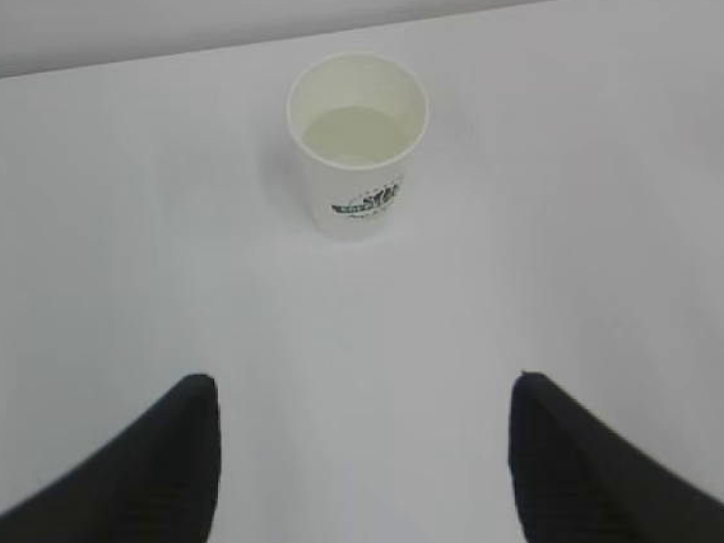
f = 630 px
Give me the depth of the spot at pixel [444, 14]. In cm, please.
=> Its depth is about 58.9 cm.
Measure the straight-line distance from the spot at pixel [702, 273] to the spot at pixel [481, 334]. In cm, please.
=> roughly 17.2 cm
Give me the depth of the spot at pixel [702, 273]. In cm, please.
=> About 45.9 cm.
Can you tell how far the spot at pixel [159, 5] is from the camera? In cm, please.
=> 50.4 cm from the camera.
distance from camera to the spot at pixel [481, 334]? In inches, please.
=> 17.0 in, roughly.
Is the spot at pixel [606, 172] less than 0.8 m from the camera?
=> yes
